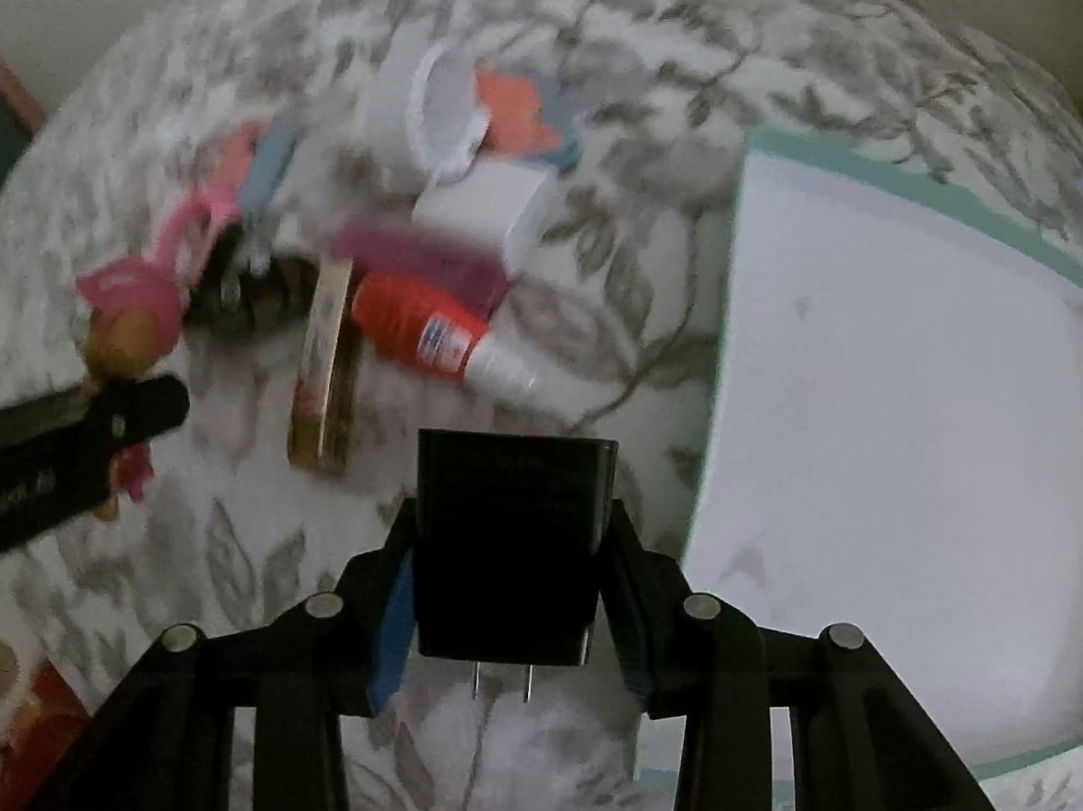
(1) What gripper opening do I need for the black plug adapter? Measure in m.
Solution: I'd estimate 0.039 m.
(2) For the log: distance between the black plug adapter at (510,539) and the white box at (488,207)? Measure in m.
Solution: Around 0.123 m.
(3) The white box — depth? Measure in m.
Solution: Around 0.176 m.
